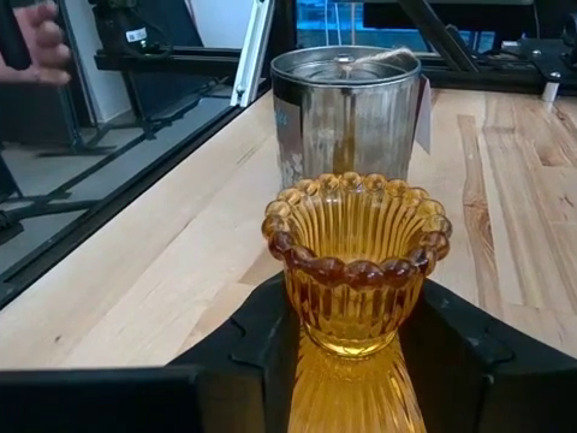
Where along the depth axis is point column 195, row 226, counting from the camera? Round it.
I'd estimate 24cm.
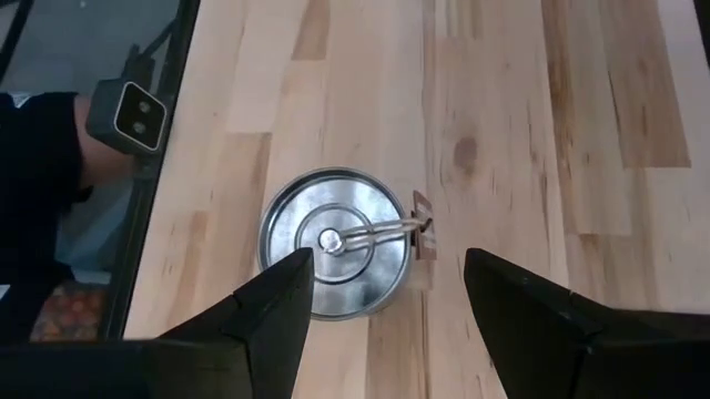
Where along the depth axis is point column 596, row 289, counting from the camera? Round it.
I'd estimate 23cm.
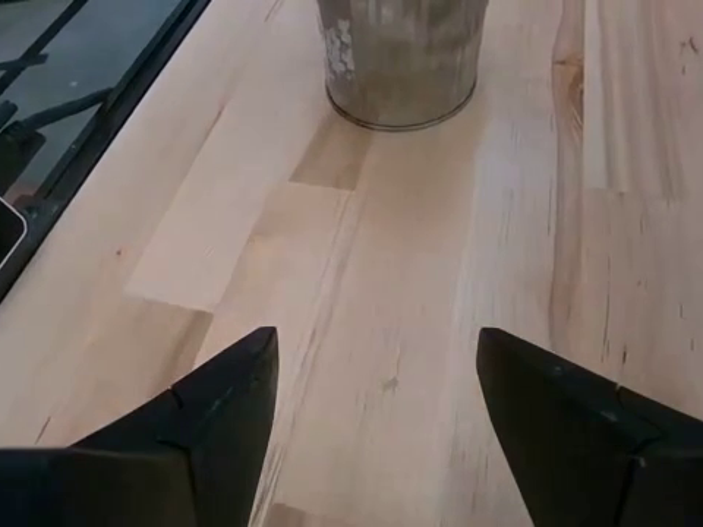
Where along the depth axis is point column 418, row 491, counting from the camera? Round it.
I'd estimate 15cm.
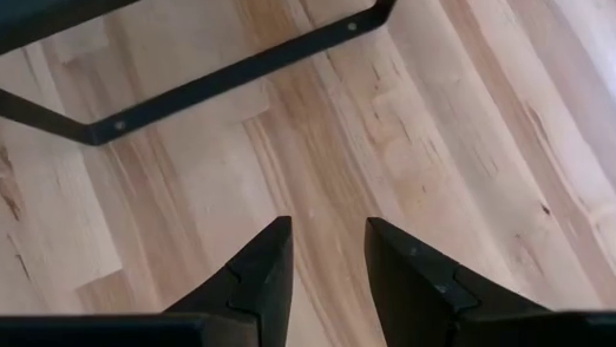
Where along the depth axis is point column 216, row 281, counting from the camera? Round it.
I'd estimate 7cm.
